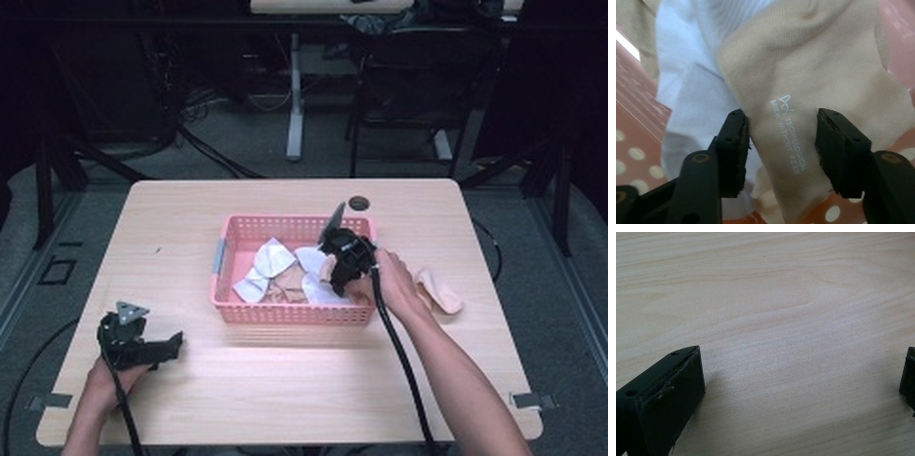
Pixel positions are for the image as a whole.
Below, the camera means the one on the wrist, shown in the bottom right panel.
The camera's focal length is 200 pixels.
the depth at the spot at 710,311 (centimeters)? ~11.5cm
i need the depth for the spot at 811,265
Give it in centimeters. ~12.1cm
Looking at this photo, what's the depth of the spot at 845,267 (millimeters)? ~116mm
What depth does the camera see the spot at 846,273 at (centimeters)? ~11.4cm
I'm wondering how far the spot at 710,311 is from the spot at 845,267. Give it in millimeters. ~82mm
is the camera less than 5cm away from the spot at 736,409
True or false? False
